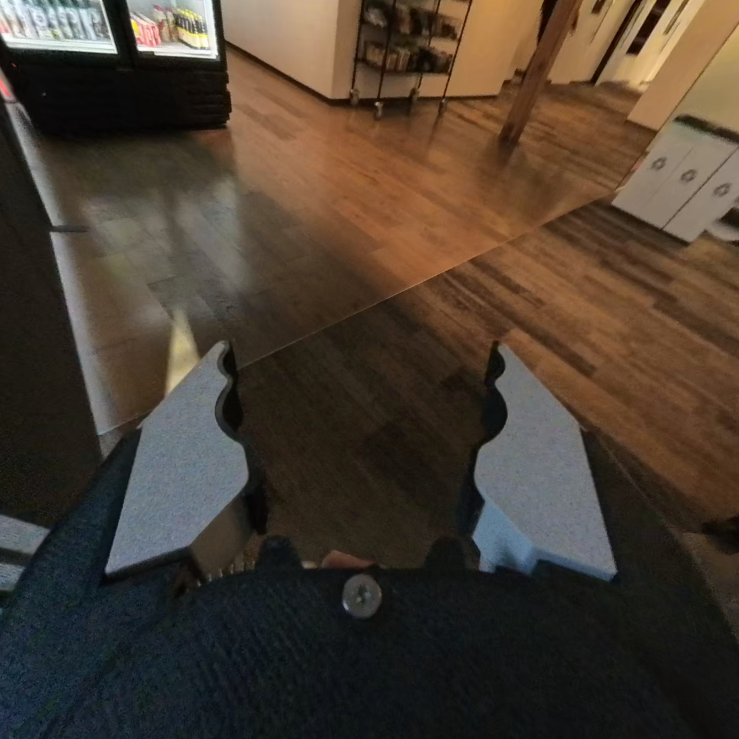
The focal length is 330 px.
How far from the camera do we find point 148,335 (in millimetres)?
1375

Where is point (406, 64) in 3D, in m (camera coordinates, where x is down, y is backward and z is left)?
(-3.320, -3.579, -0.402)

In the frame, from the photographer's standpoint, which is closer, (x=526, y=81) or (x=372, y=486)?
(x=372, y=486)

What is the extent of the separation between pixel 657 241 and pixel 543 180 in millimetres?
1228

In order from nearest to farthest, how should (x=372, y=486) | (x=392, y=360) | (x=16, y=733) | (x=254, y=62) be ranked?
(x=16, y=733) < (x=372, y=486) < (x=392, y=360) < (x=254, y=62)

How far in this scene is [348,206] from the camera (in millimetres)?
2385

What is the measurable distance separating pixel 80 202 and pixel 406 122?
353.2 centimetres

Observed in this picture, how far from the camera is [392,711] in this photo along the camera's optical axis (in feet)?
0.131

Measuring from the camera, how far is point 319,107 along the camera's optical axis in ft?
12.027

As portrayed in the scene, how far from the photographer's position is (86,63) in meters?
2.052

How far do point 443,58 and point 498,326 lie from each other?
151.08 inches

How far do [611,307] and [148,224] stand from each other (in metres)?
2.877

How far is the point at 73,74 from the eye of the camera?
2041 mm

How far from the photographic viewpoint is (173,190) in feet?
6.835

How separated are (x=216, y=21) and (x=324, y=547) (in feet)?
11.442

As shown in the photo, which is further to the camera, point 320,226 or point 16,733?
point 320,226

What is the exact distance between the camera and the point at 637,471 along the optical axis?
1.434m

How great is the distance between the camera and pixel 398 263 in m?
2.061

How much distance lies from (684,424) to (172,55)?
3.980 meters

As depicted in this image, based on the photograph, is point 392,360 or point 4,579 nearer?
point 4,579

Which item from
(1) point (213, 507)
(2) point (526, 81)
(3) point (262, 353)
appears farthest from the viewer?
(2) point (526, 81)

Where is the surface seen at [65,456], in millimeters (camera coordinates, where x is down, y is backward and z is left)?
(210, -774, 726)

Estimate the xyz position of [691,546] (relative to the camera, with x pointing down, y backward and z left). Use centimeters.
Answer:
(65.9, -127.1, -119.6)
